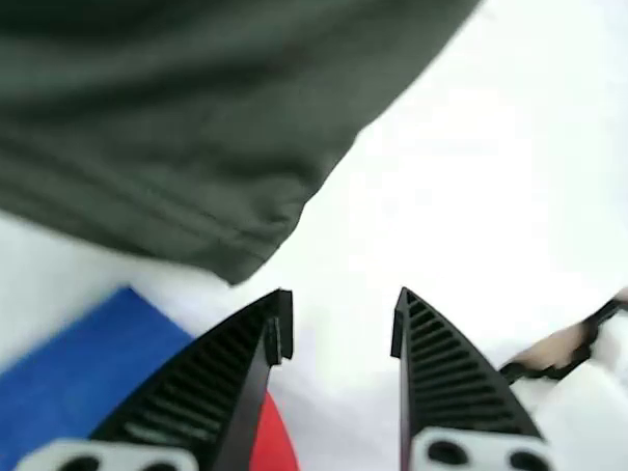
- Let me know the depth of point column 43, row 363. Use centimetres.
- 16.6 centimetres, roughly.
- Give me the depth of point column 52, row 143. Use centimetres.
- It's 13.0 centimetres away.
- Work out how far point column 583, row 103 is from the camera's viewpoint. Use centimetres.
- Roughly 16.2 centimetres from the viewpoint.
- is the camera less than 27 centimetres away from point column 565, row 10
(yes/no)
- yes
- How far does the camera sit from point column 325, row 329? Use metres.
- It's 0.193 metres away.
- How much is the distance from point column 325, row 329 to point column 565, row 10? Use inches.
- The distance is about 5.4 inches.
